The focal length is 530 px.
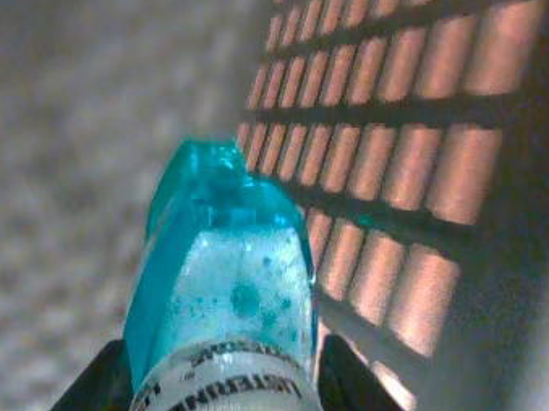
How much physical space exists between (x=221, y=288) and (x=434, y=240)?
0.07 meters

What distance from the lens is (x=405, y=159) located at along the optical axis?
0.17 m

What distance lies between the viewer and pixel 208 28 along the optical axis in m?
0.32

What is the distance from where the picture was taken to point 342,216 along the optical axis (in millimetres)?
193

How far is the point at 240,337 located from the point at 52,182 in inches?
9.88

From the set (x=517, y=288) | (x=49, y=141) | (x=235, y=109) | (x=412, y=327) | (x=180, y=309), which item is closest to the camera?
(x=180, y=309)

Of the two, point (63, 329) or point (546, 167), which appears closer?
point (546, 167)

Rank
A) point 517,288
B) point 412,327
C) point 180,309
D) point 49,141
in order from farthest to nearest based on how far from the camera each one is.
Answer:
point 49,141 → point 412,327 → point 517,288 → point 180,309

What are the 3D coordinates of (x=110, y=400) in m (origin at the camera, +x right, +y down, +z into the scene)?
(-0.023, 0.027, 0.073)

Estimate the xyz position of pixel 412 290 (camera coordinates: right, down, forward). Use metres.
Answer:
(0.038, 0.024, 0.151)

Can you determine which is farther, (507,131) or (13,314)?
(13,314)

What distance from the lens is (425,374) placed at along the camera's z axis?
13.9 cm

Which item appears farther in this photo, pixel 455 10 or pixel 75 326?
pixel 75 326

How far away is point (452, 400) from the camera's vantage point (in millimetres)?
130

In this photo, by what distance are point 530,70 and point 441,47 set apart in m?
0.04

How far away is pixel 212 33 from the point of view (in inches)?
12.73

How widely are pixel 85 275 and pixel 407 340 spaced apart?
9.08 inches

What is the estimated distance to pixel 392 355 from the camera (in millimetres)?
150

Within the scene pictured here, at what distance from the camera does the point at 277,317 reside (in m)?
0.10

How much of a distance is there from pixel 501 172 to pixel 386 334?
0.06 metres

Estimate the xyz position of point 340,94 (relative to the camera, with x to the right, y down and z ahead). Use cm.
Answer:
(2.7, -4.6, 21.8)

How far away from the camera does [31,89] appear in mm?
297

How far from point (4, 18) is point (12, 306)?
0.17 m
